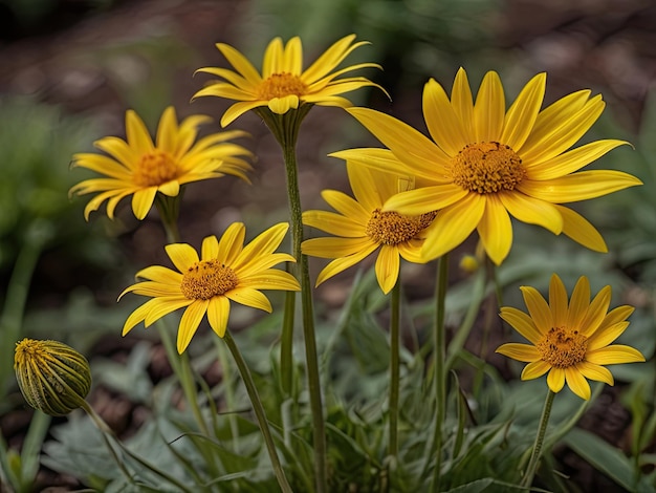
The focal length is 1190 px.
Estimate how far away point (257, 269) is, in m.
0.26
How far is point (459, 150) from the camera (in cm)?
25.7
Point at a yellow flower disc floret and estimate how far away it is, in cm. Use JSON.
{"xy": [487, 168], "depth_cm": 24.6}
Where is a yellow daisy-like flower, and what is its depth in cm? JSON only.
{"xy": [496, 163], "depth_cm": 24.7}
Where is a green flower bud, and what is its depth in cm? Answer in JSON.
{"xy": [51, 376], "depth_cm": 26.0}
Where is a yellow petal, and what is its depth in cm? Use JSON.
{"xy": [578, 186], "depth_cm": 24.2}
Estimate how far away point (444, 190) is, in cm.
24.6
